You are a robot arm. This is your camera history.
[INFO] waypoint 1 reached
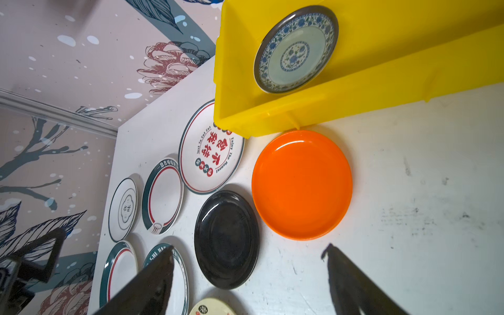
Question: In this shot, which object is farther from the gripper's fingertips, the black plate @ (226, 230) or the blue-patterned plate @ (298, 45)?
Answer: The blue-patterned plate

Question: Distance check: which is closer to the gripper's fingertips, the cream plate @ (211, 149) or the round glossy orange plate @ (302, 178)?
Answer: The round glossy orange plate

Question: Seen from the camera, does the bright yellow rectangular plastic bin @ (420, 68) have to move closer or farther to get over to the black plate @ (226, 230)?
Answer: Farther

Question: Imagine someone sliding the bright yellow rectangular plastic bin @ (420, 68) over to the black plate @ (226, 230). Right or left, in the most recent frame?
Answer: Left

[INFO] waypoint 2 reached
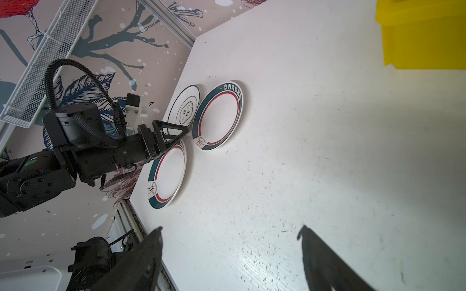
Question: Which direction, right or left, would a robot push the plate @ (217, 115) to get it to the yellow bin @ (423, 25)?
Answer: Right

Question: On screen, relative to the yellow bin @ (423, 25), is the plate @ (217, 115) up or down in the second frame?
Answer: Down

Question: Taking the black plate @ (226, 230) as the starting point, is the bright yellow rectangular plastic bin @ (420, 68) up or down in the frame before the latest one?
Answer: Up

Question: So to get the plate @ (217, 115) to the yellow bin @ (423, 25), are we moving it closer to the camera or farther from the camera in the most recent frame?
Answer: Closer

